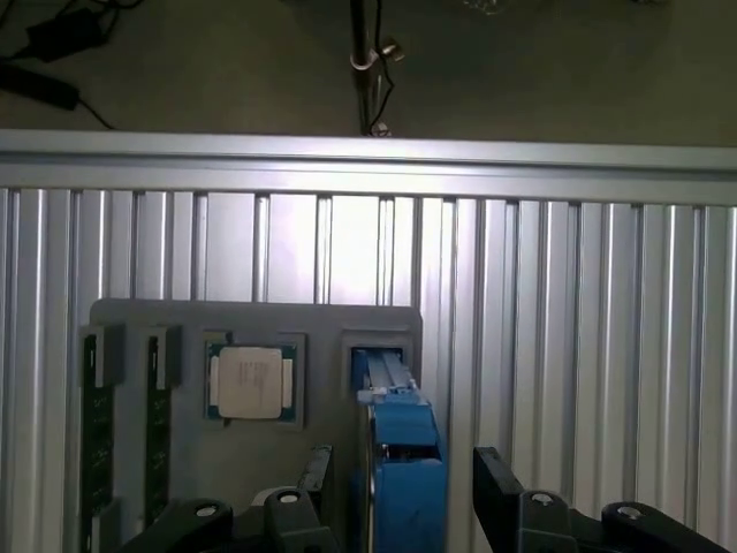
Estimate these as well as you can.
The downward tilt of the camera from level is 88°.
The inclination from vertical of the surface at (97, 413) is 16°.
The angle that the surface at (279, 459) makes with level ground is 1°.
